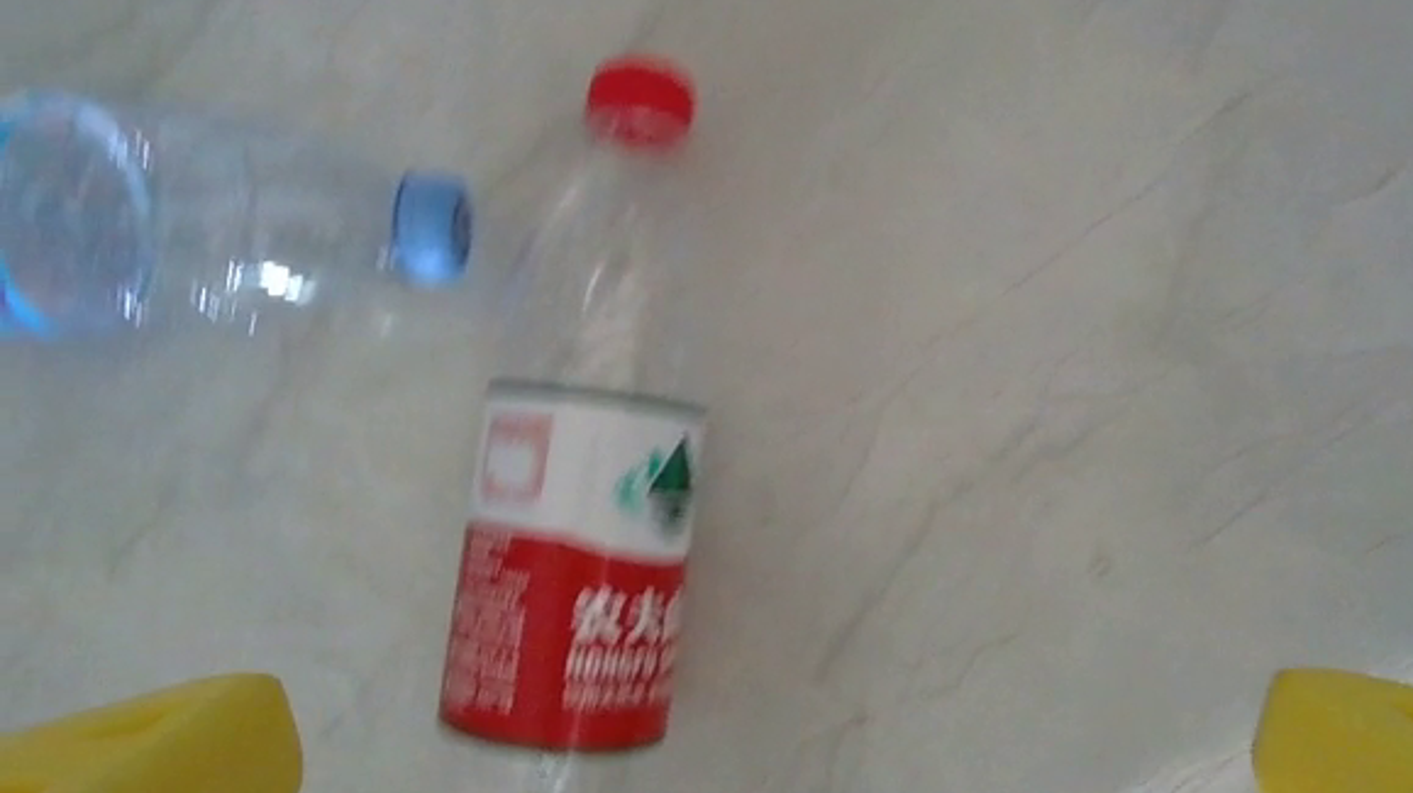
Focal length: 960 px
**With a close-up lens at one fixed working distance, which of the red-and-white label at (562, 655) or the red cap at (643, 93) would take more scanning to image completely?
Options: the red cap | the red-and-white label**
the red-and-white label

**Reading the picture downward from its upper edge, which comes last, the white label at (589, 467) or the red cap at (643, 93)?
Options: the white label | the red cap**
the white label

